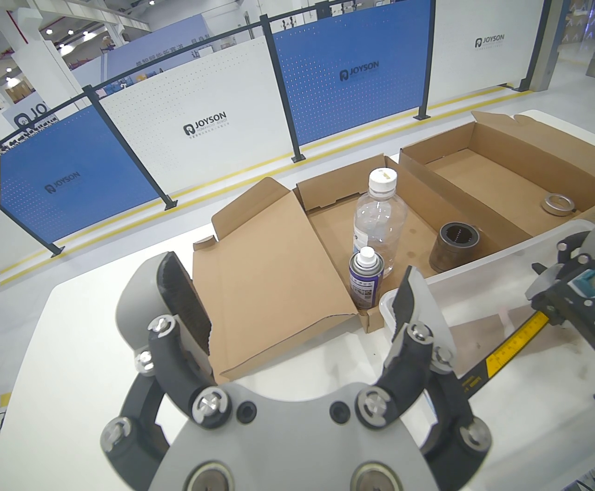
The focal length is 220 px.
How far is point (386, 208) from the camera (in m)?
0.269
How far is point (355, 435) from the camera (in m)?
0.052
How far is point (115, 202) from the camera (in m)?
2.265
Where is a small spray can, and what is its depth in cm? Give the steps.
Location: (366, 265)
Opposite edges: (349, 278), (381, 278)
Apparent size = 381 - 349 = 32 px
Actual size ≈ 4.0 cm
Distance = focal length * actual size / apparent size = 220 * 4.0 / 32 = 27.5 cm
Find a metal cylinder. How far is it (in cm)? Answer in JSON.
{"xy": [457, 239], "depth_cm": 32.7}
